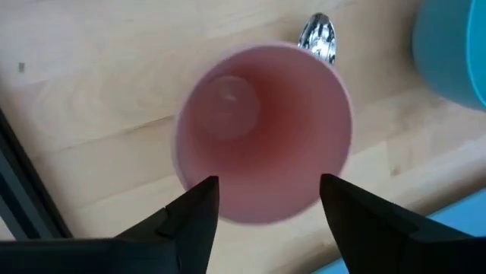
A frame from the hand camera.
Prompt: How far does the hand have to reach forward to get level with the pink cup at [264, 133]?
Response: 76mm

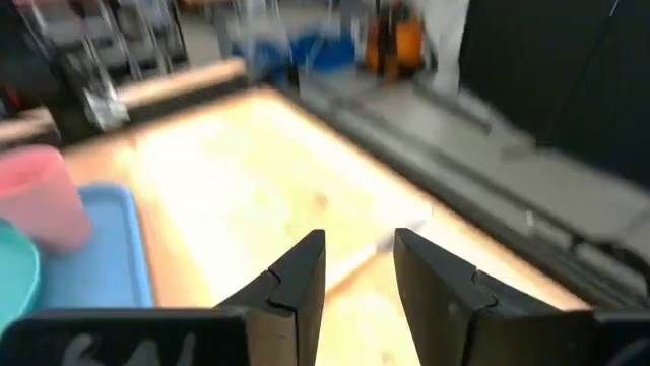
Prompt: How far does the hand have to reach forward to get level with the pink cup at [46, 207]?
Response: 225mm

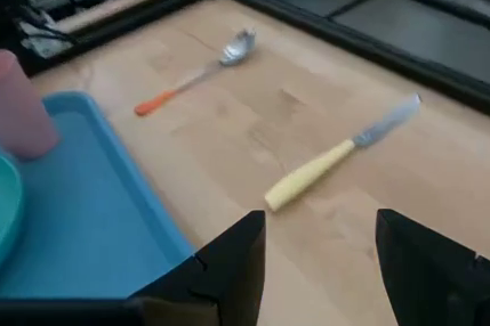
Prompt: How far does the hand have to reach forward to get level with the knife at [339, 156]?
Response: 254mm

